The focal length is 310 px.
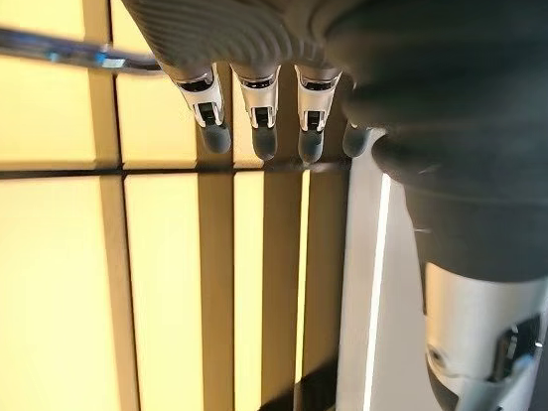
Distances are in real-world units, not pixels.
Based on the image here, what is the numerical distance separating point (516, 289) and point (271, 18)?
0.080 metres

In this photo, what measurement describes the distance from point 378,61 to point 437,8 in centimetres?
1.2

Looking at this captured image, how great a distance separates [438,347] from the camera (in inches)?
3.05

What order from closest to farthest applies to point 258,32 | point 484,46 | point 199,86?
point 484,46 → point 258,32 → point 199,86

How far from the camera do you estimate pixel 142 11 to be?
3.09 inches

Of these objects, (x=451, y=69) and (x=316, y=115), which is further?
(x=316, y=115)

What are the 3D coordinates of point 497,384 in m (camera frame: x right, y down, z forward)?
(0.055, 0.044, 0.073)

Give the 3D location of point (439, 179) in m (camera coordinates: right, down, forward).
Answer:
(0.032, -0.005, 0.061)

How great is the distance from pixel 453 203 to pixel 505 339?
1.40 inches

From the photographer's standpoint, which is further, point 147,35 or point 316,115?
point 316,115

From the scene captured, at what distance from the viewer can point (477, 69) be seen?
4.9cm

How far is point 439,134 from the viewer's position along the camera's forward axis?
0.057 metres

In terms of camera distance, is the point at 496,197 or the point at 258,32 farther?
the point at 258,32

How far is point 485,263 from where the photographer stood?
6.3cm

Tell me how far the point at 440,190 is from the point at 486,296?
0.087 feet

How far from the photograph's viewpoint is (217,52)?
90 mm

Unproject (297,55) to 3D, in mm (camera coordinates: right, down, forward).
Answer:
(6, -40, 86)

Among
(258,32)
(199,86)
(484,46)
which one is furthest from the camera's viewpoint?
(199,86)

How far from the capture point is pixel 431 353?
0.081 m

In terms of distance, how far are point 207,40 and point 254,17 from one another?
0.017 m

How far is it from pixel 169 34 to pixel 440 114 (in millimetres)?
70

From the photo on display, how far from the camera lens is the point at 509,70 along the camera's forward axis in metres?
0.048

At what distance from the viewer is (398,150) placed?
6.4cm
